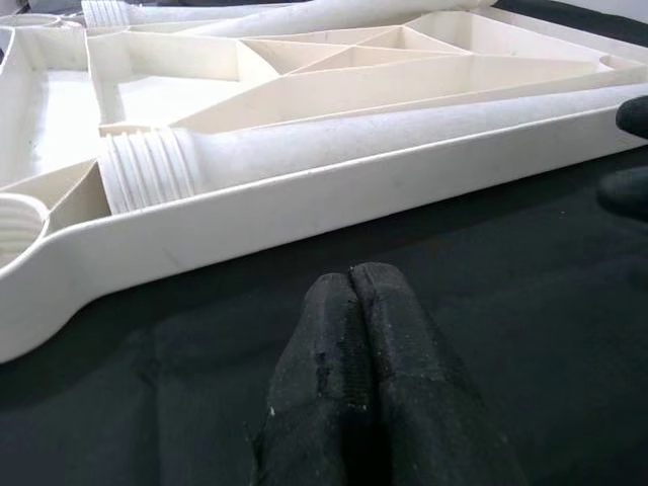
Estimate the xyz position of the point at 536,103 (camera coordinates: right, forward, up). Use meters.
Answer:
(0.125, 0.244, 0.085)

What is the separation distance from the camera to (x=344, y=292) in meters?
0.079

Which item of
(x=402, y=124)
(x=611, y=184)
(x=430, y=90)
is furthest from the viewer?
(x=430, y=90)

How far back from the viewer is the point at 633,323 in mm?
160

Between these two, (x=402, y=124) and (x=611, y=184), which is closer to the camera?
(x=611, y=184)

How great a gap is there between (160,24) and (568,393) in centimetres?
41.3

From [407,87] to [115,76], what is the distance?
0.240 metres

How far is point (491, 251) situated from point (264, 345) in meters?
0.112

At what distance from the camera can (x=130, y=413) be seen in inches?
5.05

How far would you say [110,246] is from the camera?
0.489 feet

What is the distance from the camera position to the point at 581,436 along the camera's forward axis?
0.126 meters

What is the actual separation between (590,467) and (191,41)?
38.1 cm

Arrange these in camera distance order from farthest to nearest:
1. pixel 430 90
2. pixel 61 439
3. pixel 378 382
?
1. pixel 430 90
2. pixel 61 439
3. pixel 378 382

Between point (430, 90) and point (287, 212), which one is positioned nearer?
point (287, 212)

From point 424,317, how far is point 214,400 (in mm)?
88

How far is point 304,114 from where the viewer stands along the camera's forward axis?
0.285 meters

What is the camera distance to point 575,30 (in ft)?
1.346

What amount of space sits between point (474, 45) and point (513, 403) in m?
0.431

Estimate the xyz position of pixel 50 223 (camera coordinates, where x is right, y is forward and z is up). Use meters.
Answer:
(-0.098, 0.146, 0.008)

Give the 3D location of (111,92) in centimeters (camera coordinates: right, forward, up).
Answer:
(-16.8, 32.1, 12.1)

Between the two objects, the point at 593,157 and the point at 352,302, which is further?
the point at 593,157

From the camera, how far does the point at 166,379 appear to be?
13.7 cm

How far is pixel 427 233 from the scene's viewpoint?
0.200m
